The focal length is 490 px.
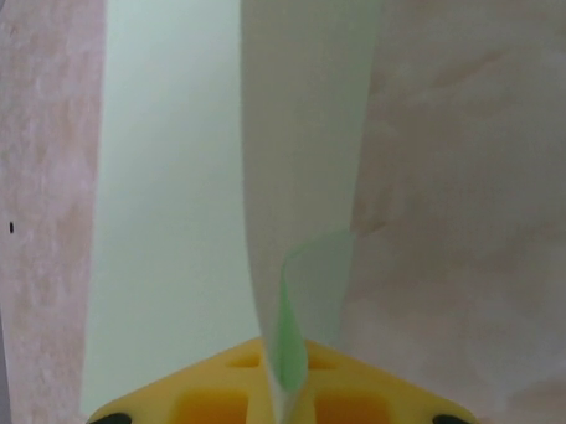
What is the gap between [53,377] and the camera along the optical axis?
1.308ft

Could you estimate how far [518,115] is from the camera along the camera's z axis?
0.132m

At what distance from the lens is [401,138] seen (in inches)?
6.25

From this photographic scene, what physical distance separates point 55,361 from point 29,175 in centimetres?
16.4

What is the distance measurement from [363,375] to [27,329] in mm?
448

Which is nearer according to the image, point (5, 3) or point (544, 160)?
point (544, 160)

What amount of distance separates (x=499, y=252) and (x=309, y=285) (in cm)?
5.5

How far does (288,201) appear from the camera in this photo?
0.457 feet

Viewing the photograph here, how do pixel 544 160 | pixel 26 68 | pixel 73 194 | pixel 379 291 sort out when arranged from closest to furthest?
pixel 544 160
pixel 379 291
pixel 73 194
pixel 26 68

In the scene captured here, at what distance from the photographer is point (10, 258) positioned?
0.478 meters

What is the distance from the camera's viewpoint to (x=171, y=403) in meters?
0.069

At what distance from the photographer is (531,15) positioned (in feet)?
0.419

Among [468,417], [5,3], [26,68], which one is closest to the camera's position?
[468,417]

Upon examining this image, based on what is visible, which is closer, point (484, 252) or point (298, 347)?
point (298, 347)

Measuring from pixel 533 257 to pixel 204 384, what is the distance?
9.9 centimetres

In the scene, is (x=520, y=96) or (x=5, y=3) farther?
(x=5, y=3)

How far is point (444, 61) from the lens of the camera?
146mm

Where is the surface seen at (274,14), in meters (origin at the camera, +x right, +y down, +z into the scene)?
(-0.002, -0.052, 0.126)

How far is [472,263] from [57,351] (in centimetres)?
35.6

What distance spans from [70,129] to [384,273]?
288 millimetres

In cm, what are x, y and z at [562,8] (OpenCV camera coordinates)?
(7.2, -5.2, 12.2)

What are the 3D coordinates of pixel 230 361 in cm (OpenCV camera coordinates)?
(-0.9, 2.4, 8.2)

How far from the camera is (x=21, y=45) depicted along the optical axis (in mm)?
448
